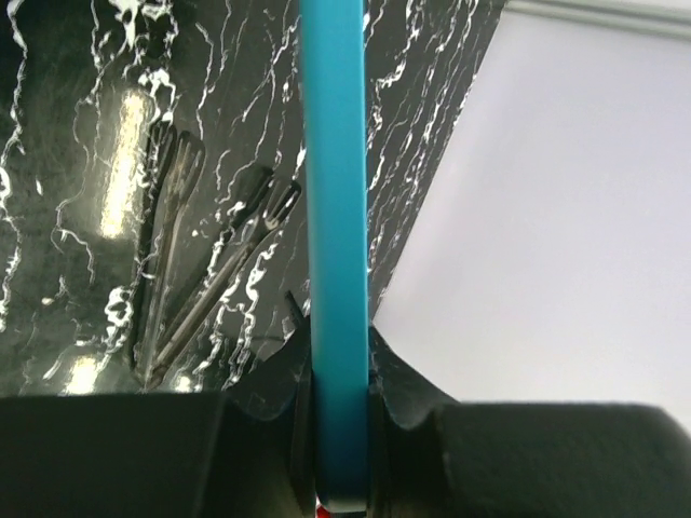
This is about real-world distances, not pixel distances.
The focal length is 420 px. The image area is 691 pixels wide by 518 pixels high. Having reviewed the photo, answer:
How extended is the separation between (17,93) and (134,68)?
0.076 meters

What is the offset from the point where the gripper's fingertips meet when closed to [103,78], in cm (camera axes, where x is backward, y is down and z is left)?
(-14.2, -14.9, 16.9)

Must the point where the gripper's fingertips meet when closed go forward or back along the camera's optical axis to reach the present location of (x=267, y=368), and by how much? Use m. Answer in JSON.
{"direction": "back", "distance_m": 0.059}

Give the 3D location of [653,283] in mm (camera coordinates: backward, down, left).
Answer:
(-670, 33, -493)

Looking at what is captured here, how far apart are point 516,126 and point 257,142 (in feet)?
1.767

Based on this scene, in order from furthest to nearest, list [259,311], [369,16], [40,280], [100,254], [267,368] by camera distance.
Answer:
1. [259,311]
2. [369,16]
3. [100,254]
4. [40,280]
5. [267,368]

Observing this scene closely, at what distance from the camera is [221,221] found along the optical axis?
438mm

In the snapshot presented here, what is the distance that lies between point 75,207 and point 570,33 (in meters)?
0.793

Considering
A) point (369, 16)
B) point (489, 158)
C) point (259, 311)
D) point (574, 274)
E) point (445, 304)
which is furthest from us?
point (445, 304)

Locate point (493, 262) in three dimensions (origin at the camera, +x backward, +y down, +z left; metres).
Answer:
(-0.800, -0.001, -0.280)

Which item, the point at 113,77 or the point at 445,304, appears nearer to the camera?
the point at 113,77

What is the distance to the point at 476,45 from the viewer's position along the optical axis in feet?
2.299

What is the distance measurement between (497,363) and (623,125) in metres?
0.467

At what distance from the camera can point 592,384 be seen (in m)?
0.720

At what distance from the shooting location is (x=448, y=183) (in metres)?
0.829

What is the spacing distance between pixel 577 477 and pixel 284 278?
55.5 cm

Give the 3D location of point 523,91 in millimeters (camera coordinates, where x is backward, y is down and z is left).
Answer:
(-757, -312, -319)

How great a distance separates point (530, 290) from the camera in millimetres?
769

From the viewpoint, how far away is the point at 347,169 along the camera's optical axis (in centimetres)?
8.6

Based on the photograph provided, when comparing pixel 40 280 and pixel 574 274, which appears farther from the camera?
pixel 574 274

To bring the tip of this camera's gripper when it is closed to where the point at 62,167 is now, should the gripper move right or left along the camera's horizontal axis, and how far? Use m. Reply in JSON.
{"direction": "left", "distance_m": 0.202}

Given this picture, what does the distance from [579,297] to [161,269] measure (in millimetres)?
669

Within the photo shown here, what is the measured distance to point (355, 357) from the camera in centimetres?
9.0

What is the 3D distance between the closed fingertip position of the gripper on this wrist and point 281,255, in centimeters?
40.5

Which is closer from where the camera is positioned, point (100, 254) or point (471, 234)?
point (100, 254)

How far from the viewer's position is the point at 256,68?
38.7 centimetres

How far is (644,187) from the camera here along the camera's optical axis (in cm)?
67.0
